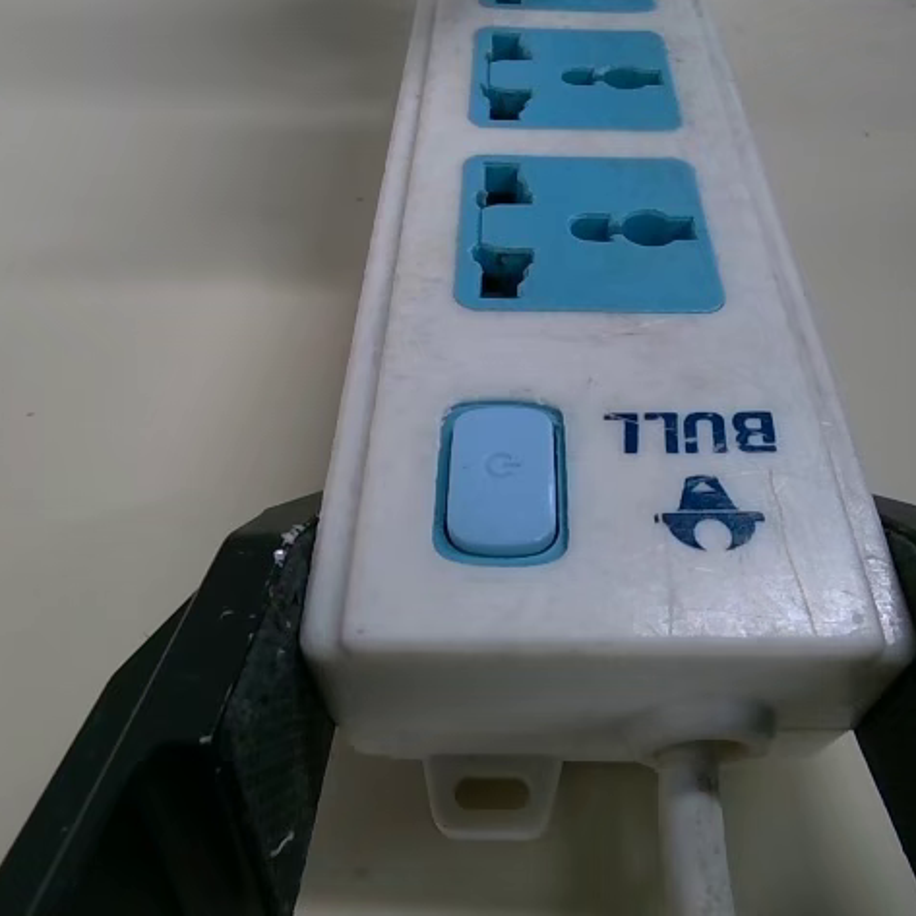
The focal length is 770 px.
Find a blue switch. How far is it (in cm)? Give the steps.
Location: (500, 481)
Edge pixels: (438, 483), (562, 483)
Size in pixels = 562 - 438 = 124 px
Actual size ≈ 1.3 cm
Depth = focal length · actual size / size in pixels = 770 · 1.3 / 124 = 8.1 cm
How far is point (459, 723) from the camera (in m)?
0.076
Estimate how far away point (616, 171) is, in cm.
11.1
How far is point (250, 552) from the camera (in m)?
0.072
